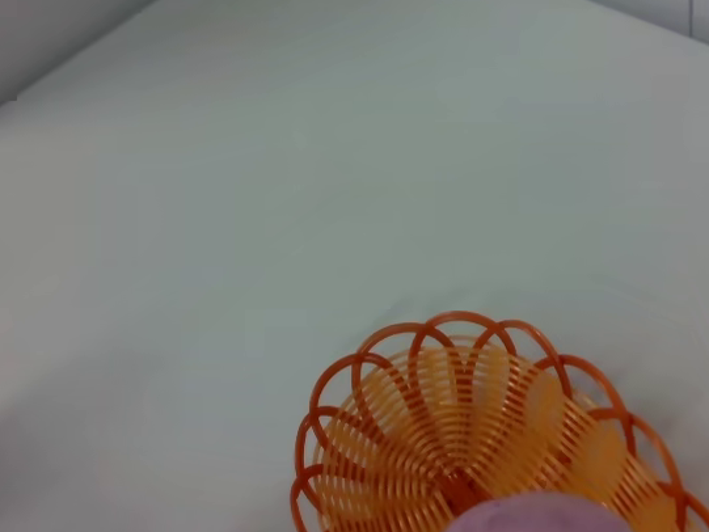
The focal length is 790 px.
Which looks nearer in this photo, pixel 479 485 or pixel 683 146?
pixel 479 485

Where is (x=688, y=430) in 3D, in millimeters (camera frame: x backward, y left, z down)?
(-306, -128, 63)

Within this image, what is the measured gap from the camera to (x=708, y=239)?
354 mm

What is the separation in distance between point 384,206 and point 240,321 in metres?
0.098

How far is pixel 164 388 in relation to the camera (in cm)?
39.8

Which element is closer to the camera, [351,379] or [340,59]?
[351,379]

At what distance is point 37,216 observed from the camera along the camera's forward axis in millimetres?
516

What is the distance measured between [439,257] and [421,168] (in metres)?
0.066

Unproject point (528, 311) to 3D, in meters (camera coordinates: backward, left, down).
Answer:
(-0.360, -0.079, 0.020)

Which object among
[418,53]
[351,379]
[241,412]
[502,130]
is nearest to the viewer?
[351,379]

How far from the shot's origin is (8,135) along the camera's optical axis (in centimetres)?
58.8

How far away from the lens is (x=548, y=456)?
30.4cm

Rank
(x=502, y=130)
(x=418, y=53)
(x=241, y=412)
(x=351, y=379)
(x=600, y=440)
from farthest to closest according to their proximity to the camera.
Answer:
(x=418, y=53) > (x=502, y=130) > (x=241, y=412) > (x=351, y=379) > (x=600, y=440)

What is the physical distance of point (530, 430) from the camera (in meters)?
0.310

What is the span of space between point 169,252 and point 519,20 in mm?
255

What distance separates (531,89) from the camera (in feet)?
1.469

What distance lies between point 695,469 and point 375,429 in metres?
0.121

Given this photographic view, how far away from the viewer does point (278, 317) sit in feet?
1.321

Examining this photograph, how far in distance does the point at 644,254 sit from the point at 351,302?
139mm

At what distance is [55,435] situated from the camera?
40.0 cm

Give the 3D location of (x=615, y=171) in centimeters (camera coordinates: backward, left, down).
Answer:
(-39.4, -12.9, -4.7)

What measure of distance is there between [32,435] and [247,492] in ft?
0.423

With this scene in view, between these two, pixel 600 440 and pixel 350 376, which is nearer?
pixel 600 440
